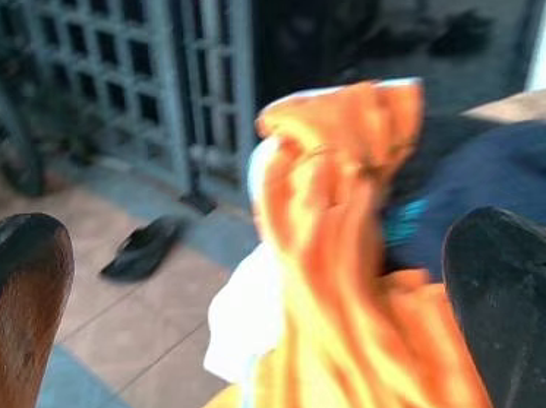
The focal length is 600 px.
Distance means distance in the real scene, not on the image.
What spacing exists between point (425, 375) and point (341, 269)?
0.076 metres

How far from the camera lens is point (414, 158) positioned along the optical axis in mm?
454

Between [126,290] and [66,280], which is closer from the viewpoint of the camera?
[66,280]

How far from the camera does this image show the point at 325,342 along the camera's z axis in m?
0.310

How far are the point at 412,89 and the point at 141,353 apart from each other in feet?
2.612

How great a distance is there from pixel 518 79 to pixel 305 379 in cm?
94.5

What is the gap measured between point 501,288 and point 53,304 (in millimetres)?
67

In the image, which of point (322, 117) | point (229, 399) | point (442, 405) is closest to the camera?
point (442, 405)

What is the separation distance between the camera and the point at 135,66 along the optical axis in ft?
4.534

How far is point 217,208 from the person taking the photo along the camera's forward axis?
1.418 meters

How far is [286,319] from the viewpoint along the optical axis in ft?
1.114

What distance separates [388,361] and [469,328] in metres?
0.188

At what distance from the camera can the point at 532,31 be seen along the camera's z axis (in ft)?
3.435

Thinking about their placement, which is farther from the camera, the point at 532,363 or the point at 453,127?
the point at 453,127

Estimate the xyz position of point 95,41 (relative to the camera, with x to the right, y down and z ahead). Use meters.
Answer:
(-0.429, -0.394, 1.424)

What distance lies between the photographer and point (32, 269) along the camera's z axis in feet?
0.262

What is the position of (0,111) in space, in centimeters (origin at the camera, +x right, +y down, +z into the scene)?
(-62.1, -21.1, 132.1)

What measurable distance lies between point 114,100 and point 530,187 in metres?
1.314

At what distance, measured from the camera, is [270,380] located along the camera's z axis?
1.092 feet

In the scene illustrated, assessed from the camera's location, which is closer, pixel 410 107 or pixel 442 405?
pixel 442 405

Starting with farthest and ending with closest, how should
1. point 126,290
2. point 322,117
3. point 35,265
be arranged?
point 126,290 → point 322,117 → point 35,265

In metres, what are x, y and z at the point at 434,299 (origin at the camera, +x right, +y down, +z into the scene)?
(0.078, 0.046, 0.297)

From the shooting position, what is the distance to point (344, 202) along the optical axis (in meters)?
0.368
